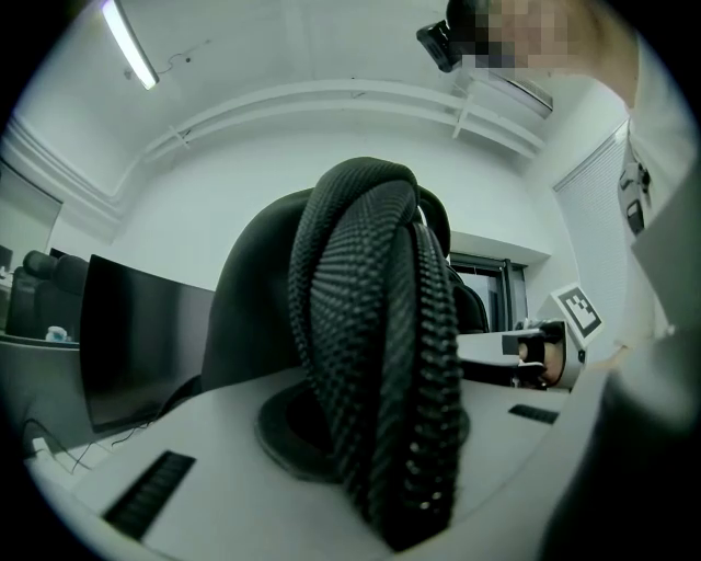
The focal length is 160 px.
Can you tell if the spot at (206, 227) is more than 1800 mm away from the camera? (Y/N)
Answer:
N
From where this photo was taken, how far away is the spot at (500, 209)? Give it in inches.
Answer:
41.5 in
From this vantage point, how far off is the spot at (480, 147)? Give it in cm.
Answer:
126.2 cm
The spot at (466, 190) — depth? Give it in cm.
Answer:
108.9 cm
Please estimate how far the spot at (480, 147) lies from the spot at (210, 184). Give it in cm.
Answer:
282.4 cm
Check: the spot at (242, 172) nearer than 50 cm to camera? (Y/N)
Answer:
N
